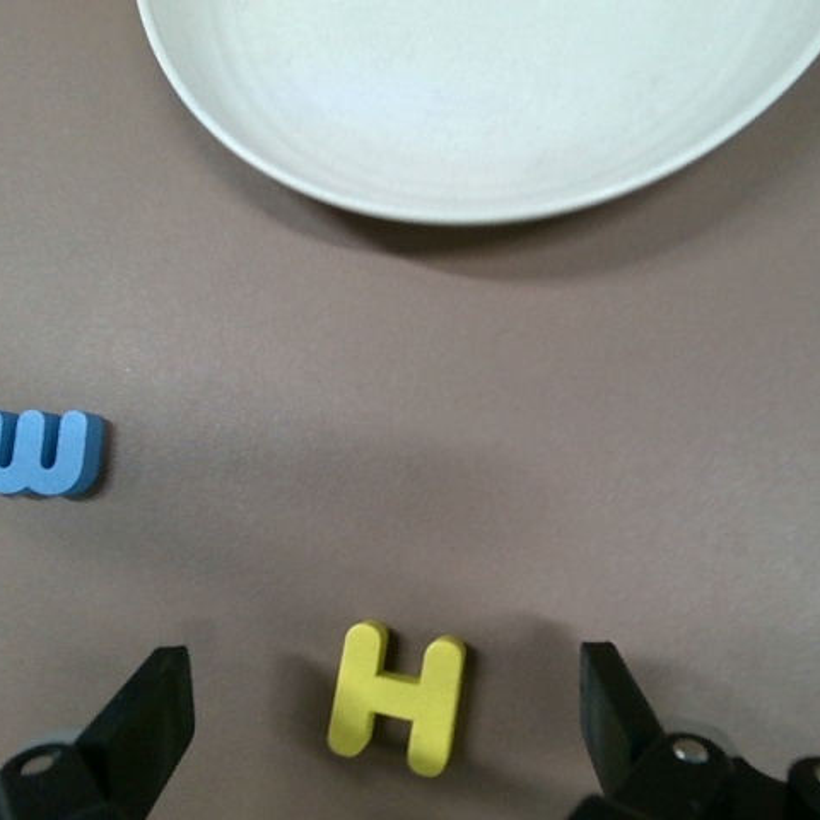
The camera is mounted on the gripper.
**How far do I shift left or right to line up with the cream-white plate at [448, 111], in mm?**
right by 16 millimetres

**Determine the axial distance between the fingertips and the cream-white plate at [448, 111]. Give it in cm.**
4.3 centimetres

